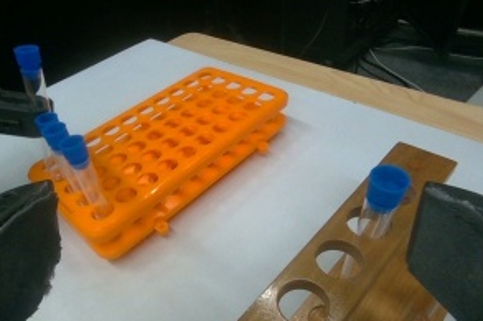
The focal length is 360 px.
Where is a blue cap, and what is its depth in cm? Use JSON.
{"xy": [389, 178], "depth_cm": 15.7}
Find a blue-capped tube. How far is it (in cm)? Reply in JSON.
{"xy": [83, 178], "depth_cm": 24.4}
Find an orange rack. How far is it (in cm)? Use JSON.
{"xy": [168, 145], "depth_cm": 33.6}
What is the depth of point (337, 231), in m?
0.186
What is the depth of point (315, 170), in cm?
34.4
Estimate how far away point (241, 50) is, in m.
0.614
